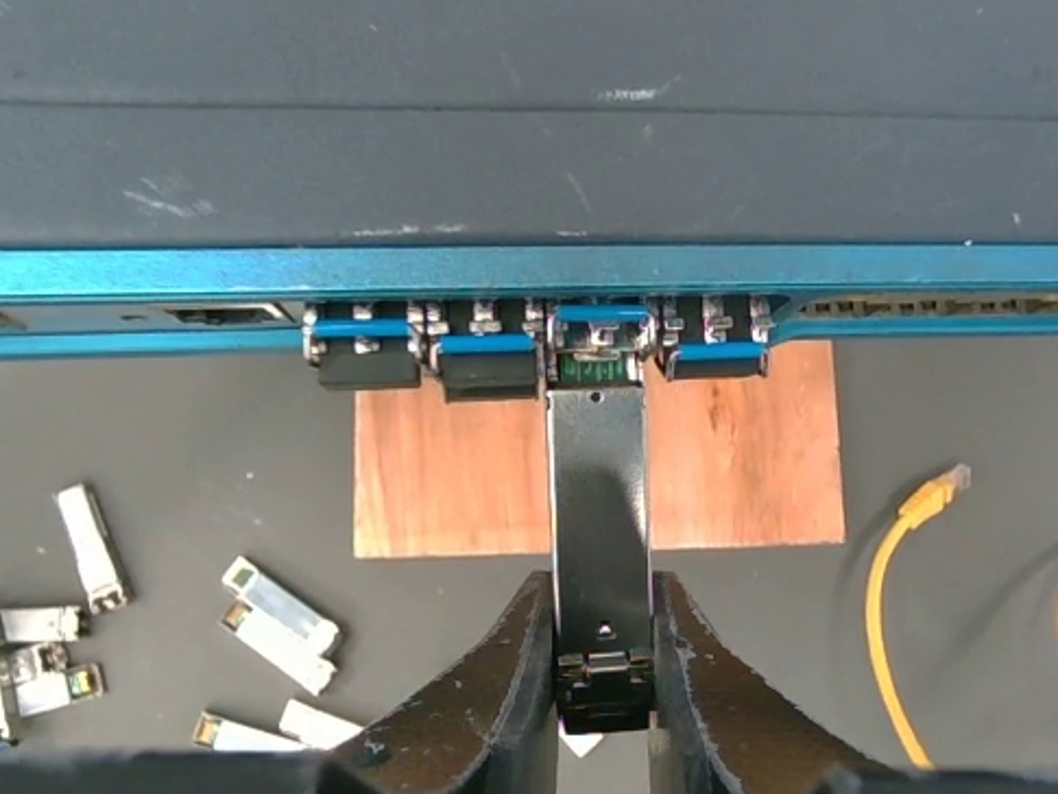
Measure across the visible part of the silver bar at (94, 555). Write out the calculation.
Physical size ≈ 5.6 cm
Edges: (72, 487), (112, 609)
Apparent size = sqrt((112 - 72)^2 + (609 - 487)^2) = 128 px
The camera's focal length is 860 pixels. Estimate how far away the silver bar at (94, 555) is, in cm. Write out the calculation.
Depth = focal length * physical size / apparent size = 860 * 5.6 / 128 = 37.6 cm
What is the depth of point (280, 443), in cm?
38.2
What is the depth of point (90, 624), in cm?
36.5
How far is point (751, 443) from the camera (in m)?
0.40
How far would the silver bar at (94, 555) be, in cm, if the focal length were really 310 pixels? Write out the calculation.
Depth = focal length * physical size / apparent size = 310 * 5.6 / 128 = 13.6 cm
